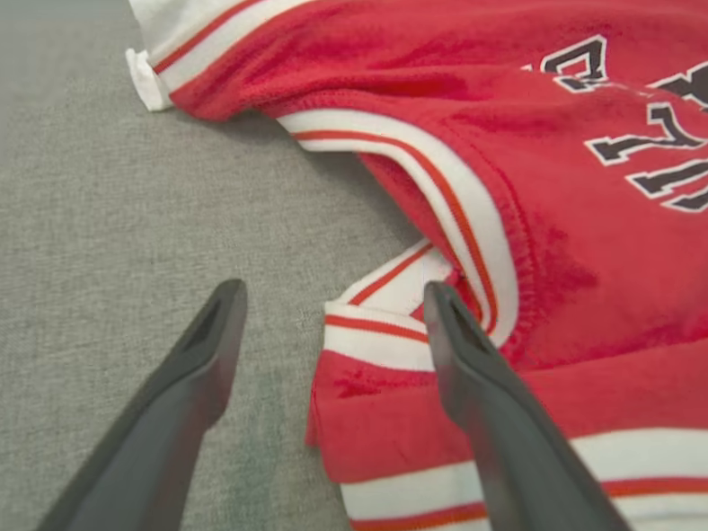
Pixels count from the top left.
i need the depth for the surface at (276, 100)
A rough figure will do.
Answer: 18 cm
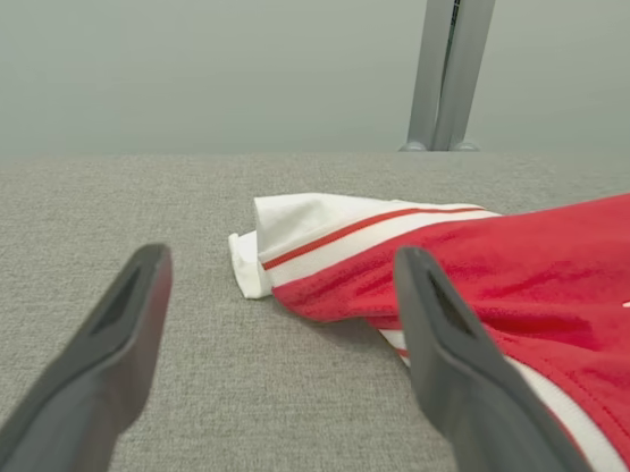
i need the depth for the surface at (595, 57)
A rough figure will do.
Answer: 69 cm
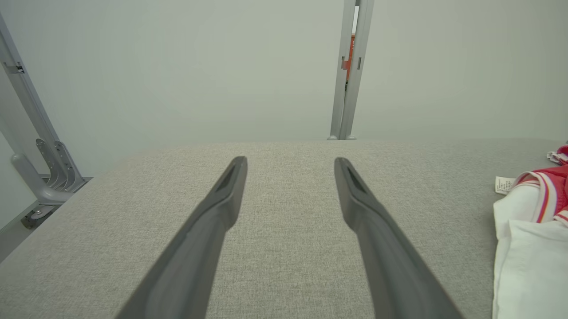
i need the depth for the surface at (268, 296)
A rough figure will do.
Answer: 19 cm
